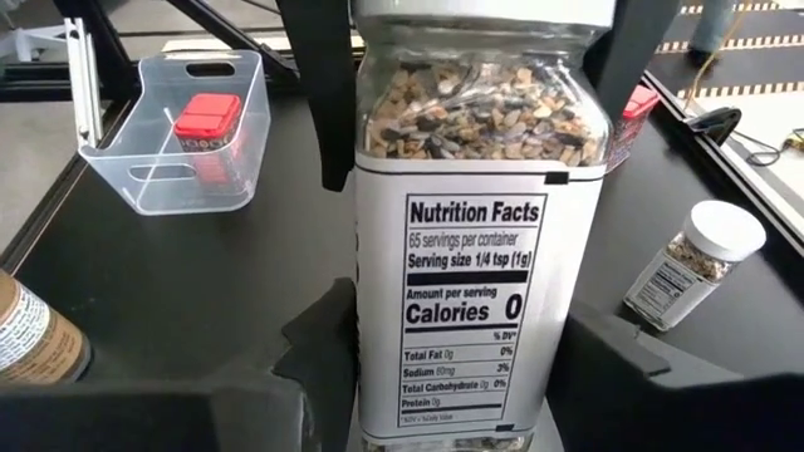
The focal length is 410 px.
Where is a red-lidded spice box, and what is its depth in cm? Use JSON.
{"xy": [643, 101], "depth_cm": 43.4}
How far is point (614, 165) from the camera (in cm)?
47.2
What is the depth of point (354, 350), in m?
0.096
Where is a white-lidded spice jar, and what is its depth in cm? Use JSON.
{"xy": [721, 236], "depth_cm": 26.7}
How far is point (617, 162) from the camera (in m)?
0.474
